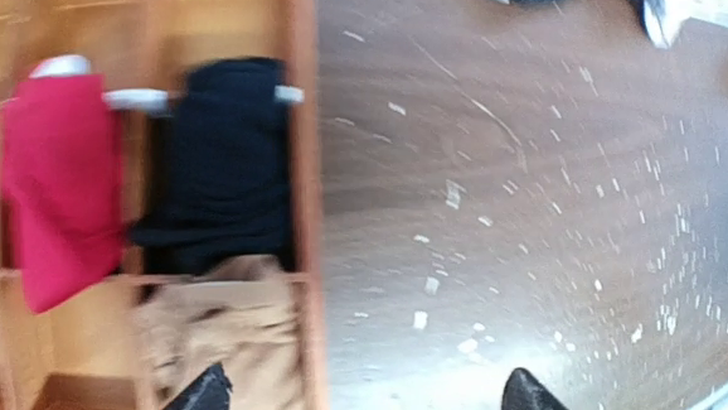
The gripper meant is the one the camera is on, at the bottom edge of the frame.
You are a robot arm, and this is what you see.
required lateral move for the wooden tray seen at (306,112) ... left
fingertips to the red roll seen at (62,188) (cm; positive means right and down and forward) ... [-13.4, -1.6, 7.2]
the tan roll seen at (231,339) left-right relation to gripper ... left
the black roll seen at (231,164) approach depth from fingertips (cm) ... 10.1
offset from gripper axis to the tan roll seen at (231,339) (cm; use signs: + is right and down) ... [-5.9, 4.9]
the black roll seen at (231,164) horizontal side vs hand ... left
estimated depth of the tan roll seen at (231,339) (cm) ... 16.8
